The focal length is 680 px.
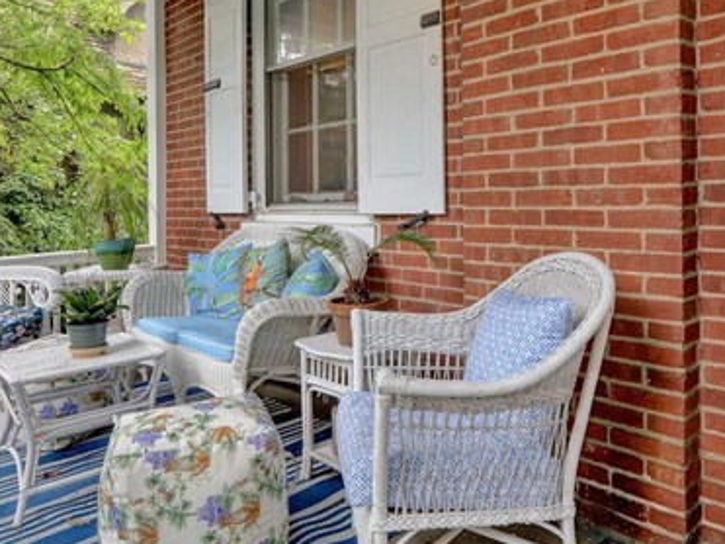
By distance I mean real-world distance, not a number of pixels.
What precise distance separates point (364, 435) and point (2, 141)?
6.75m

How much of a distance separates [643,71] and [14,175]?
7.08m

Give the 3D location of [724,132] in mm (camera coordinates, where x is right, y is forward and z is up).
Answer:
(1061, 1916, 410)

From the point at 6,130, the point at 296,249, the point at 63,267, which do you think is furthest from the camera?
the point at 6,130

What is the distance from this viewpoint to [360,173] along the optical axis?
130 inches

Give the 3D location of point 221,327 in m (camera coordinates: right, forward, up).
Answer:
(-0.66, 3.27, -0.26)

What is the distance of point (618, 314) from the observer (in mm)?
2097

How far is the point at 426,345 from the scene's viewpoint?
2212 millimetres

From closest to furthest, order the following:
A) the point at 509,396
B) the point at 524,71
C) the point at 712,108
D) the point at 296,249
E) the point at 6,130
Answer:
the point at 509,396 < the point at 712,108 < the point at 524,71 < the point at 296,249 < the point at 6,130

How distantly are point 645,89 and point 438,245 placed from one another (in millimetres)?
1194

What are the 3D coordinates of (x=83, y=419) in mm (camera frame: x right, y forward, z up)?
(-1034, 2603, -546)

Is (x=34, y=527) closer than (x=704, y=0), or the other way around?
(x=704, y=0)

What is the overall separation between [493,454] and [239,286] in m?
2.11

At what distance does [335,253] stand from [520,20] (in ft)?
4.20

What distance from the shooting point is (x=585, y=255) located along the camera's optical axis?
2001mm

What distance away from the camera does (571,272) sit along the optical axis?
205 centimetres

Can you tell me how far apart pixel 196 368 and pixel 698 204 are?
2.17m

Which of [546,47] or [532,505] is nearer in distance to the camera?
[532,505]

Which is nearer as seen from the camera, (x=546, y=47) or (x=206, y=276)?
(x=546, y=47)

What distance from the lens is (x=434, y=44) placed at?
2862mm

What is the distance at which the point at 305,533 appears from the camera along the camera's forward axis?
2.30 m

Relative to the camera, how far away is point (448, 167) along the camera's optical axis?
113 inches

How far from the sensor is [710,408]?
200 cm
